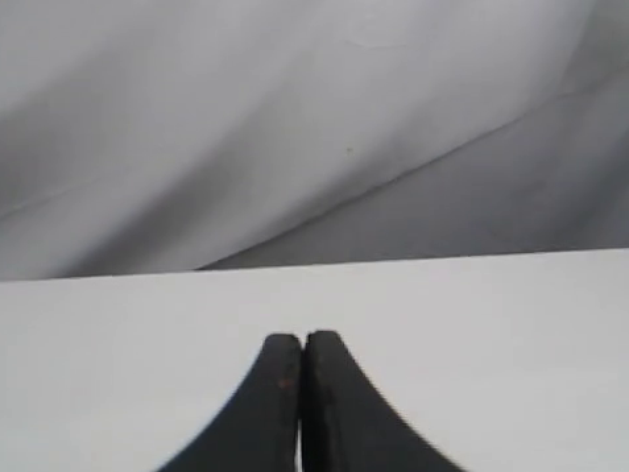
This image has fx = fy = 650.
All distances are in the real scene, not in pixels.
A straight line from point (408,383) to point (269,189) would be 49.7cm long.
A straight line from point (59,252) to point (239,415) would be 91.5cm long.
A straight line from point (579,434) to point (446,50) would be 61.6cm long.
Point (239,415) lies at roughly 8.8cm from the camera.
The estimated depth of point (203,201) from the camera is 93.8cm.
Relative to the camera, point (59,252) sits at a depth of 93.0cm.
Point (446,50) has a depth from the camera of 92.0cm.
